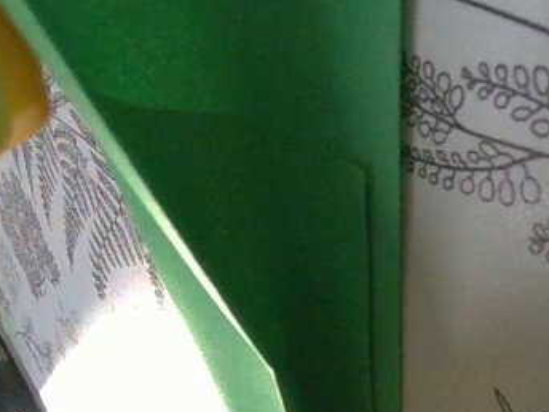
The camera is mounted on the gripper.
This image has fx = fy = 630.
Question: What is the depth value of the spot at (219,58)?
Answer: 7.4 cm.

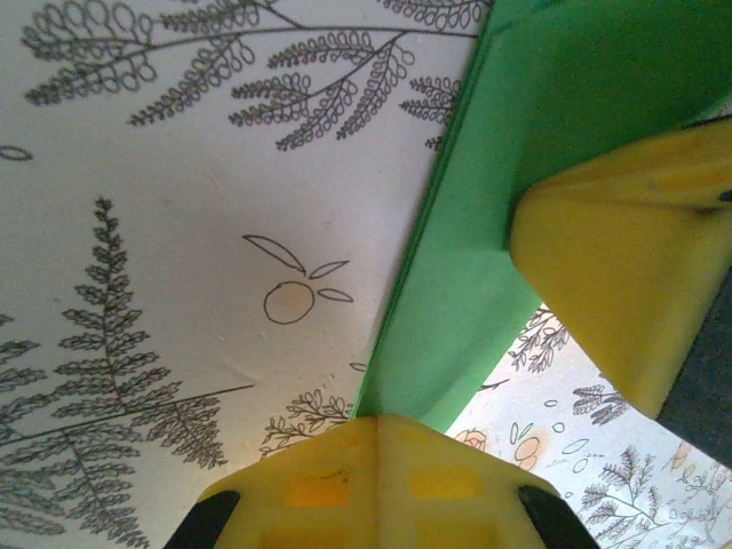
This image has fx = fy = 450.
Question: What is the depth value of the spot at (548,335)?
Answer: 11.0 cm.

